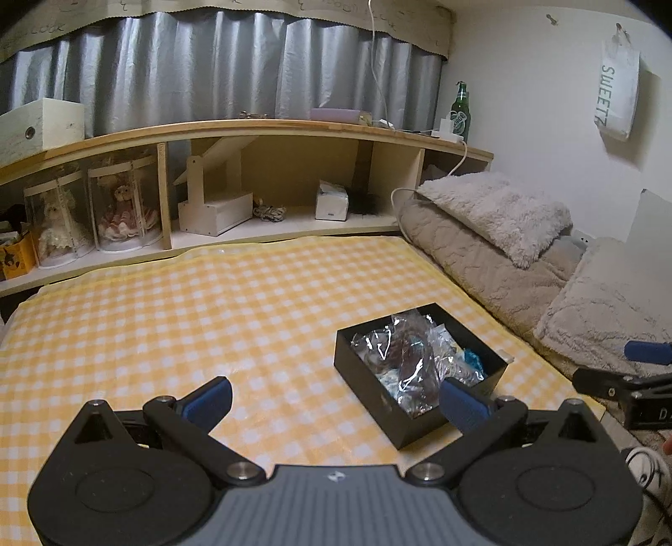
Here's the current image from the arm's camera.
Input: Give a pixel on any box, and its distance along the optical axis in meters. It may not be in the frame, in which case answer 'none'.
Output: (378,391), 0.379 m
